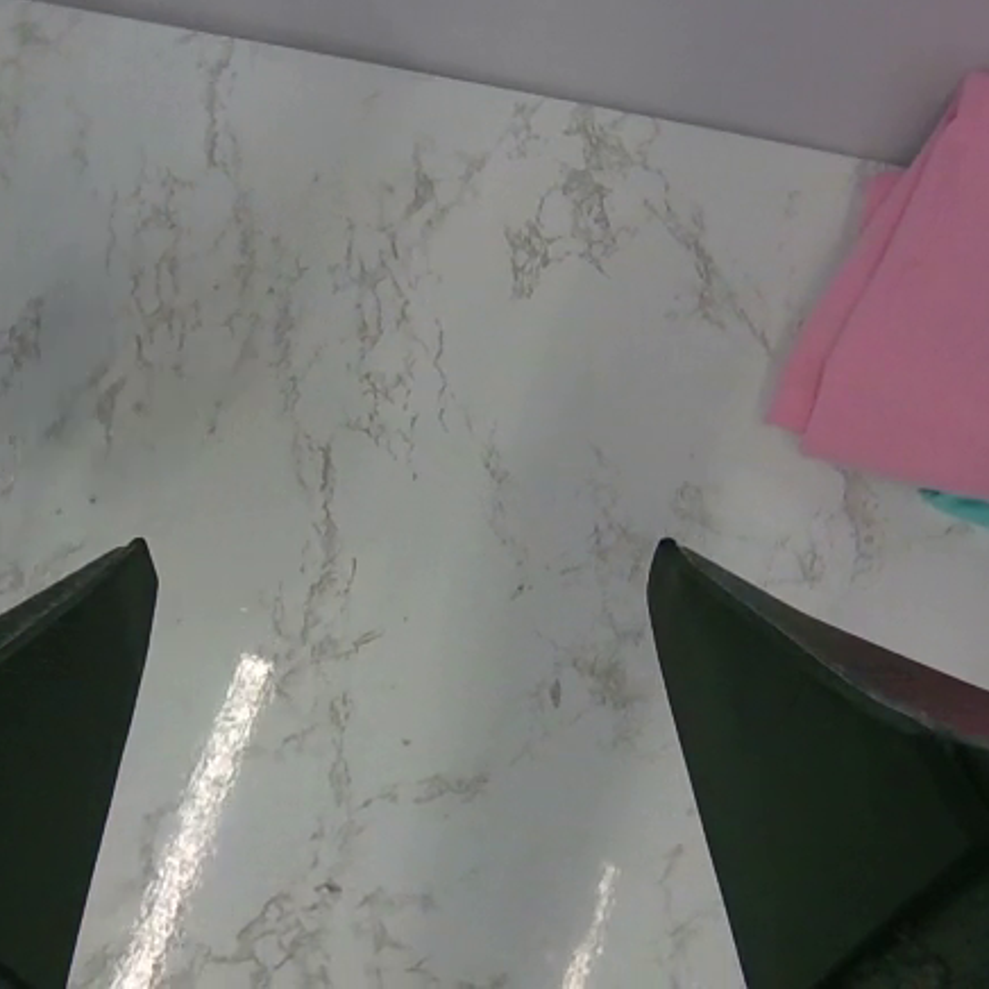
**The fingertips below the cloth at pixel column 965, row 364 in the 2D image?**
Yes.

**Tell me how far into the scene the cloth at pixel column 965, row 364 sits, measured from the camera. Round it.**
15 inches.

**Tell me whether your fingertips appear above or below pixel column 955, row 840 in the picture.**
Above.

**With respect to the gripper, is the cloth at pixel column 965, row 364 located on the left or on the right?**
Right.

